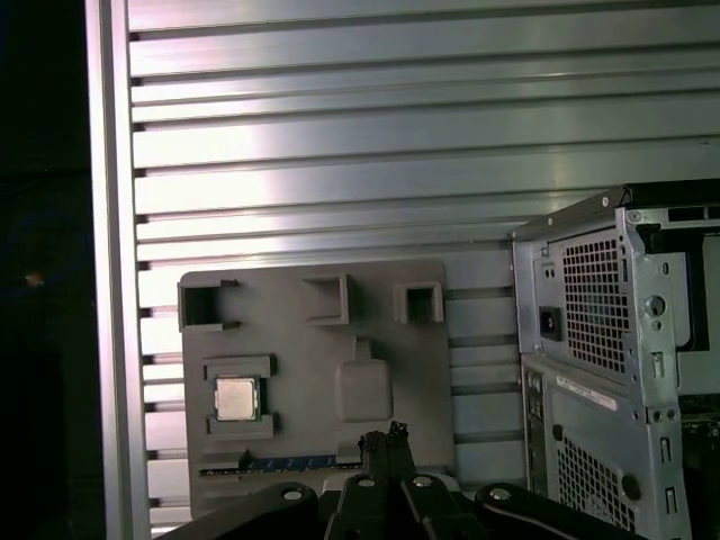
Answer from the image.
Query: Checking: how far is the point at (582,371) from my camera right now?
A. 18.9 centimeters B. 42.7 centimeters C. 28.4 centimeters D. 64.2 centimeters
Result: C.
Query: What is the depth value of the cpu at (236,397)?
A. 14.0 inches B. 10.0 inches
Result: A.
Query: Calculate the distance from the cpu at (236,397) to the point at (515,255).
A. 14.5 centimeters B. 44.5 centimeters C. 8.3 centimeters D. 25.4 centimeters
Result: D.
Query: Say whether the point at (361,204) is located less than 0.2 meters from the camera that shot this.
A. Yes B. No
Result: B.
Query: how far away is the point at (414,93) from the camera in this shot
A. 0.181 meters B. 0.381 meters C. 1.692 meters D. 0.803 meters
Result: B.
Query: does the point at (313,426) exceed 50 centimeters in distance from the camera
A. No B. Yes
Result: A.
